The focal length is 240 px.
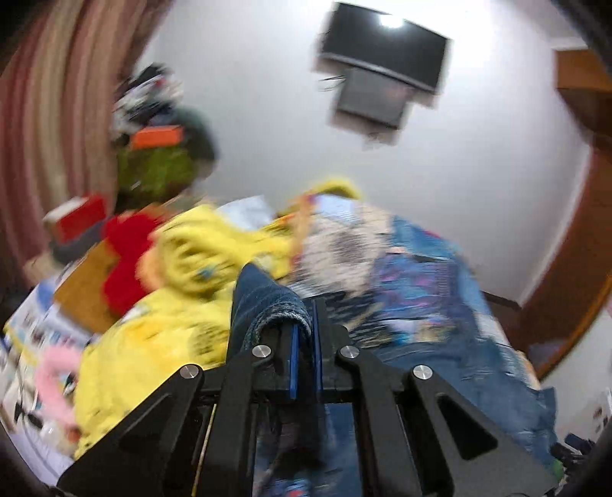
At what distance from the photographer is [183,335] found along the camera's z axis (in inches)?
11.73

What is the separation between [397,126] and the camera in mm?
1152

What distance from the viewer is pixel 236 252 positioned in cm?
40.3

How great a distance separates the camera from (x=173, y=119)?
1010mm

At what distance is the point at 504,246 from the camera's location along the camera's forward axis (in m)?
1.424

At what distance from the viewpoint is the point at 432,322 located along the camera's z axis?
404mm

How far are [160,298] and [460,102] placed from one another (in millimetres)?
1724

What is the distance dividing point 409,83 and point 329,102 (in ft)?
1.642

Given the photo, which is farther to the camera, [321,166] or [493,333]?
[321,166]

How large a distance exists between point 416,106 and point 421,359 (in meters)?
1.399

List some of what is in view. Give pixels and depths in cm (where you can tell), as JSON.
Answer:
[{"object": "quilt", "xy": [413, 275], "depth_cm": 58.2}, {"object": "cuff", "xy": [267, 301]}, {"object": "yellow clothes", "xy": [183, 267], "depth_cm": 35.3}]

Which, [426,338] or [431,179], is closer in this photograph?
[426,338]

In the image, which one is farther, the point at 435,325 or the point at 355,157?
the point at 355,157

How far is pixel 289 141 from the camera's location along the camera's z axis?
1.359 meters

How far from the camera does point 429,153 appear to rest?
4.093 ft

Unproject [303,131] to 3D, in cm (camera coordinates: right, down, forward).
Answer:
(-1.4, -70.9, 131.5)

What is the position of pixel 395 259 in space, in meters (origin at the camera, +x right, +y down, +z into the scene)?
(0.254, 0.034, 0.632)

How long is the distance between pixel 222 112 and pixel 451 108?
1484mm
